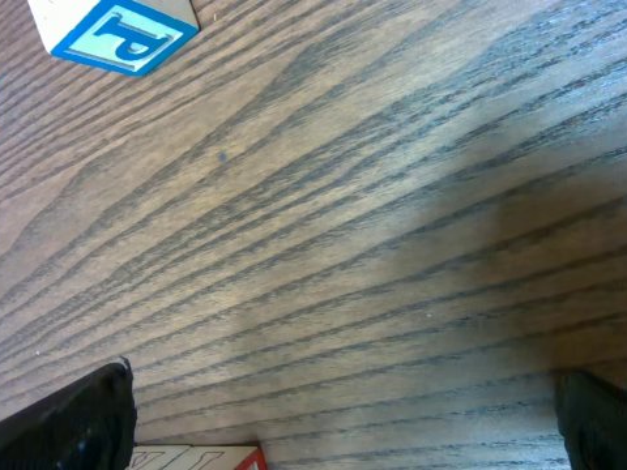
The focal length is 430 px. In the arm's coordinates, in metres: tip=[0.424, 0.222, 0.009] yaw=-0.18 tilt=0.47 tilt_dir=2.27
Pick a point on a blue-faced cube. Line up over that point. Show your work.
Blue-faced cube: at (114, 34)
Spot straight below the gripper: (387, 350)
Offset right in the image ≈ -0.074 m
Offset up in the image ≈ 0.085 m
Image right, in the arm's axes = (cos(yaw), sin(yaw)) = (cos(-0.18), sin(-0.18)) = (0.984, -0.179)
Image up, in the arm's axes = (-sin(yaw), cos(yaw)) = (0.179, 0.984)
Move = offset right * image right + offset up * image up = -0.074 * (0.984, -0.179) + 0.085 * (0.179, 0.984) = (-0.058, 0.097) m
New position = tip + move = (0.424, 0.222) + (-0.058, 0.097) = (0.366, 0.319) m
Length of the move = sqrt((-0.058)^2 + 0.097^2) = 0.113 m
Lined up to begin with (within 0.02 m)? 0.113 >= 0.02, so no
